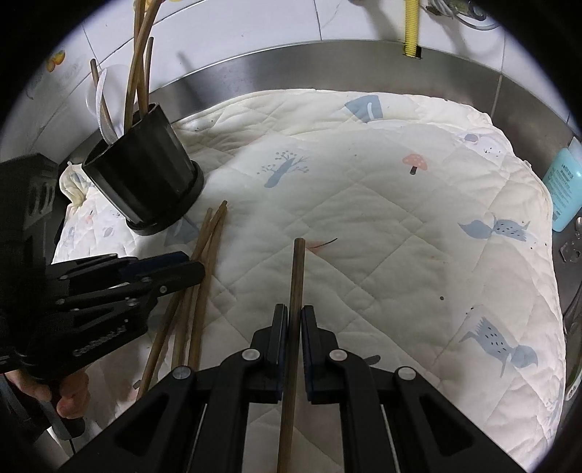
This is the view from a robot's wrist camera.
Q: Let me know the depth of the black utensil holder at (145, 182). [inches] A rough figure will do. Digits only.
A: 7
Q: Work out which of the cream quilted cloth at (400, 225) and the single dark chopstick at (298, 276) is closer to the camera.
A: single dark chopstick
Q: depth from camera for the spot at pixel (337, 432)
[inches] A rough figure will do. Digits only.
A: 4
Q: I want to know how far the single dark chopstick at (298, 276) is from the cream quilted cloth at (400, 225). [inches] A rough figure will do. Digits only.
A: 4
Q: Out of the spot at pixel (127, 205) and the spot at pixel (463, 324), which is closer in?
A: spot at pixel (463, 324)
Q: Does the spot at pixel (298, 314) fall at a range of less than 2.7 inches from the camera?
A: No.
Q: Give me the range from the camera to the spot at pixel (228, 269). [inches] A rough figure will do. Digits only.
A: 7
